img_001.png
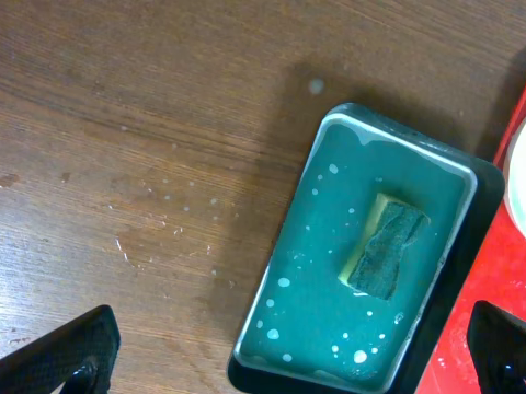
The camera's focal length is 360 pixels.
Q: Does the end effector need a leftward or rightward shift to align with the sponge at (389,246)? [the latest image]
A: Right.
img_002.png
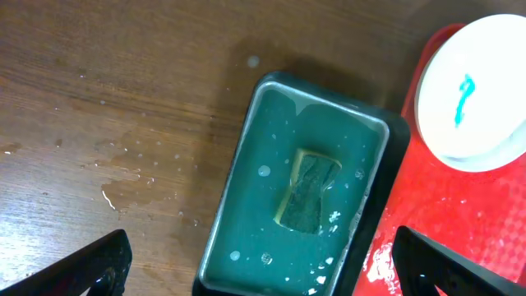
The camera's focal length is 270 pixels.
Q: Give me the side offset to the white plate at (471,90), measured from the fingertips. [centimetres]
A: 27.4 centimetres right.
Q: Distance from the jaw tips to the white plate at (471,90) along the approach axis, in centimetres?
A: About 27.7 centimetres.
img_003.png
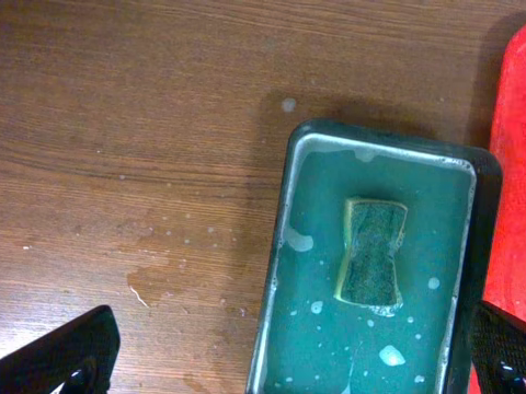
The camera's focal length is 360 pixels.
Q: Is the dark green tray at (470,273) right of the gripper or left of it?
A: Right.
